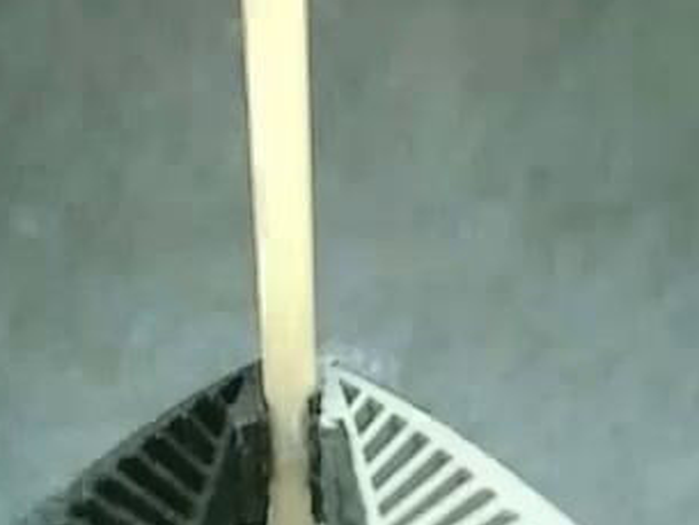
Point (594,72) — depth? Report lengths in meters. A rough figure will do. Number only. 0.26
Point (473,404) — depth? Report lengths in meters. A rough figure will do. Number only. 0.26
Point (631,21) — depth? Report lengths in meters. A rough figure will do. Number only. 0.26
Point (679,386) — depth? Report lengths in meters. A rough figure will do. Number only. 0.25
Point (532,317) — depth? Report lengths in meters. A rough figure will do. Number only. 0.26
